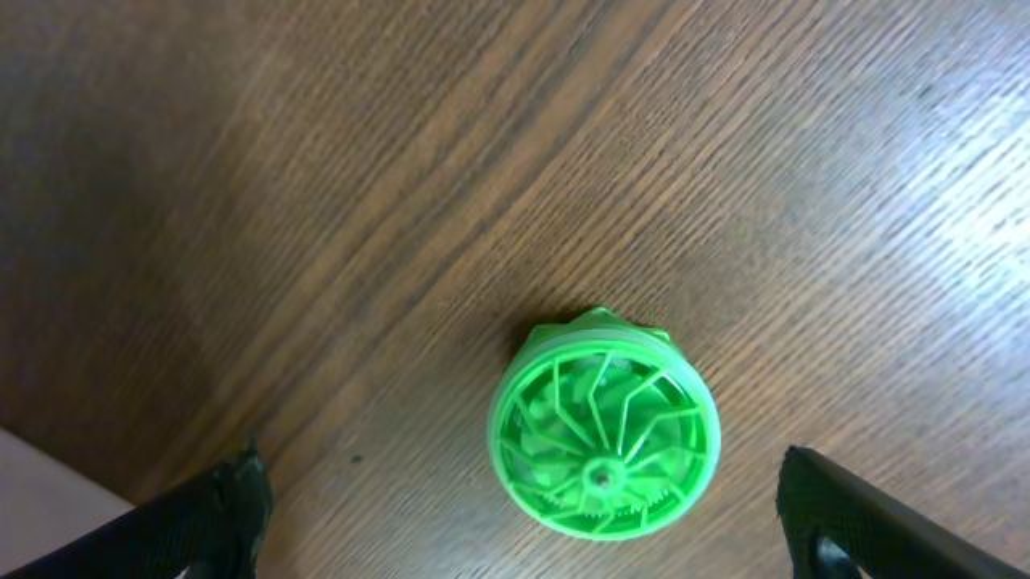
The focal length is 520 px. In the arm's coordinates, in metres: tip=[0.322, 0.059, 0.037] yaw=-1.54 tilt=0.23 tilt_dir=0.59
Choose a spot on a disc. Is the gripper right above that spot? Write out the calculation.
Disc: pixel (604, 422)
Where the gripper would land: (522, 422)
Gap right in the picture: about 0.018 m
Gap up in the picture: about 0.002 m
Picture right, in the arm's axes = (cos(yaw), sin(yaw)) = (cos(-1.54), sin(-1.54)) = (0.031, -1.000)
Picture up, in the arm's axes = (-sin(yaw), cos(yaw)) = (1.000, 0.031)
Move = gap right * picture right + gap up * picture up = 0.018 * (0.031, -1.000) + 0.002 * (1.000, 0.031) = (0.003, -0.018) m
Goal = tip + move = (0.322, 0.059) + (0.003, -0.018) = (0.325, 0.041) m
Distance to move = sqrt(0.003^2 + (-0.018)^2) = 0.018 m
Lined up (within 0.02 m)? 0.018 < 0.02, so yes
